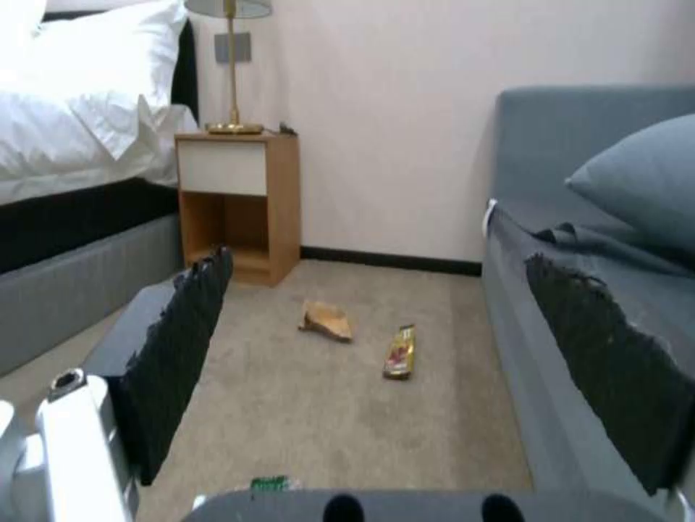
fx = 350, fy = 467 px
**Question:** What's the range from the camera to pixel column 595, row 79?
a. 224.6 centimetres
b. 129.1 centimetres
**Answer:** b

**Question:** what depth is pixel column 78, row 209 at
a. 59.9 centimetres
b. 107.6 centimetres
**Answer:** b

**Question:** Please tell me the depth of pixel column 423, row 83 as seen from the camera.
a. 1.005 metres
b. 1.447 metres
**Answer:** b

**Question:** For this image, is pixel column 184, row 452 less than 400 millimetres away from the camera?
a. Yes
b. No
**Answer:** b

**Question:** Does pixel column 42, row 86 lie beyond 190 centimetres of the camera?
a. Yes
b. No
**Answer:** b

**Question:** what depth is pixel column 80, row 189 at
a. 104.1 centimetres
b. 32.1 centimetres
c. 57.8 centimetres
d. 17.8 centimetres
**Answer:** a

